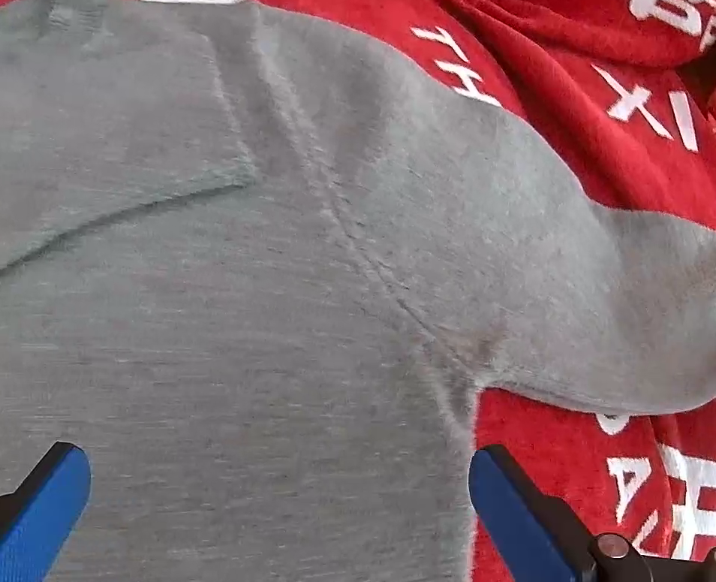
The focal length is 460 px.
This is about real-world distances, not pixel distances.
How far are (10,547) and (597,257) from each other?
0.888 ft

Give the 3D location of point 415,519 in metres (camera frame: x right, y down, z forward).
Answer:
(0.022, 0.077, 0.144)

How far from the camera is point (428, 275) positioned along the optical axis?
0.177m

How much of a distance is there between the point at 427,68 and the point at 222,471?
0.227 m

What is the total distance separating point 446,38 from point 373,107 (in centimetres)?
11.3

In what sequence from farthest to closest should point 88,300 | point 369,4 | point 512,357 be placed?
point 369,4
point 512,357
point 88,300

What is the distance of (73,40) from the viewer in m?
0.167

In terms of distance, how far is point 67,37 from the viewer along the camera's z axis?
16.7 cm

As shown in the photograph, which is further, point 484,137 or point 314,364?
point 484,137

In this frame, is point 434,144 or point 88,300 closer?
point 88,300

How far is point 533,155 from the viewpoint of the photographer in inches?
9.15

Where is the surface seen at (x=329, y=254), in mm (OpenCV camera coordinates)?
(-10, -13, 167)

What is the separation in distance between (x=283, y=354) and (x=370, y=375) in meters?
0.031

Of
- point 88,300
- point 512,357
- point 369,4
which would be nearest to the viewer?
point 88,300

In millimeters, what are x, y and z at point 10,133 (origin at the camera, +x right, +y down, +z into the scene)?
(-144, -71, 147)

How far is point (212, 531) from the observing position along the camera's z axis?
0.126 meters

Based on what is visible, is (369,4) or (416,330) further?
(369,4)

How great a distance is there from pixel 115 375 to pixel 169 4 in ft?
0.612

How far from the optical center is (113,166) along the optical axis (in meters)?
0.155

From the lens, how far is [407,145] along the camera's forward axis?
19.4 centimetres

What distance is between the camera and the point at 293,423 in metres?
0.144

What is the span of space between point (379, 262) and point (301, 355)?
1.82 inches

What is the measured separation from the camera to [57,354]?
129 millimetres
